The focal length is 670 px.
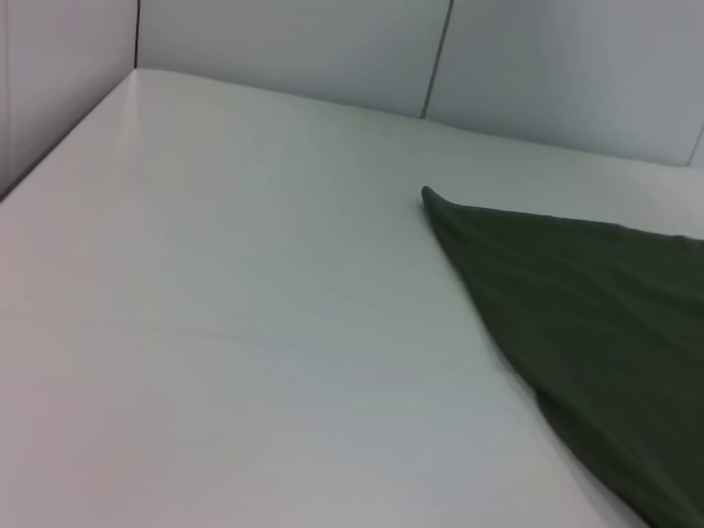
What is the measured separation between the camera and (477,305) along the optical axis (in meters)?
0.46

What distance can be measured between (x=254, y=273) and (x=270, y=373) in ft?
0.35

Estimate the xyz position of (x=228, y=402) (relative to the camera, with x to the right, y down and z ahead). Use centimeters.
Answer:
(-5.5, 6.4, 31.8)

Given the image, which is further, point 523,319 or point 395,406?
point 523,319

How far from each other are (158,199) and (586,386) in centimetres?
33.2

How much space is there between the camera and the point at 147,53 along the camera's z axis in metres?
0.85

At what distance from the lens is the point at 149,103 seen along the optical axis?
2.408 ft

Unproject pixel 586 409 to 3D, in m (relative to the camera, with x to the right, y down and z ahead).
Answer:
(0.132, 0.077, 0.369)

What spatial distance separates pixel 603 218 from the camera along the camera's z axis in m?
0.69

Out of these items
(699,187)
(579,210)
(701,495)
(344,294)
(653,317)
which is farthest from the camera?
(699,187)

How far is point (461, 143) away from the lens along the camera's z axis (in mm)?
850

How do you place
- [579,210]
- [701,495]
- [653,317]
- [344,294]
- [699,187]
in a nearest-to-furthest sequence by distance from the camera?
1. [701,495]
2. [344,294]
3. [653,317]
4. [579,210]
5. [699,187]

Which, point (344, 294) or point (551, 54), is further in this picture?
point (551, 54)

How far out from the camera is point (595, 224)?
644 millimetres

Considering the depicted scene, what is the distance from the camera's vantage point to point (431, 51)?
0.88m

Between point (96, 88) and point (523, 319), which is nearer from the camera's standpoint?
point (523, 319)

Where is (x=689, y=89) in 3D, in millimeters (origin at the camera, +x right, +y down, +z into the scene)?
(467, -243, 918)

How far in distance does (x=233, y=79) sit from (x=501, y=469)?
693 millimetres

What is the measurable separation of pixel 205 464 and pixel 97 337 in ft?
0.34

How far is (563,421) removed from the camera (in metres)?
0.36

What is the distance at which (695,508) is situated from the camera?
31.2 centimetres

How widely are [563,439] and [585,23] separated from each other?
0.69 metres

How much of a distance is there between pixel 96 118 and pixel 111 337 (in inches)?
14.92
